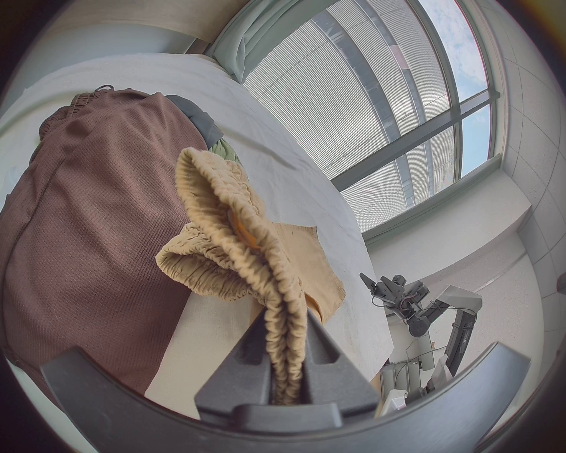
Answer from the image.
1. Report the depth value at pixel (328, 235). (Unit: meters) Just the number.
0.609
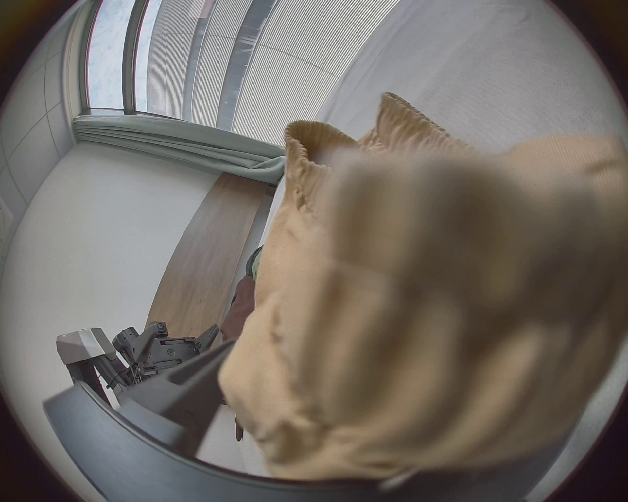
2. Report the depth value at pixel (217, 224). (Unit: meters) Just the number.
0.988
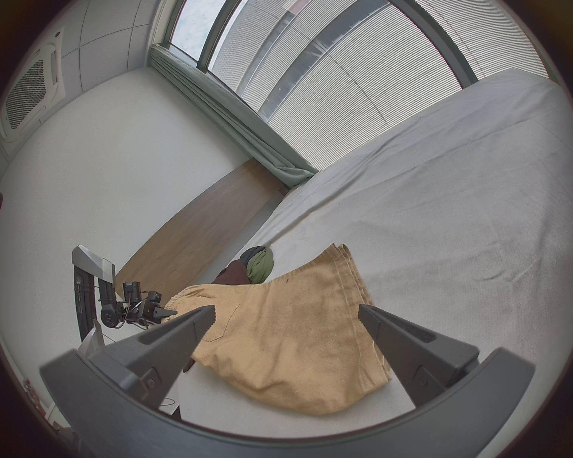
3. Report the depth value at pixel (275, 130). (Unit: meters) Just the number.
1.144
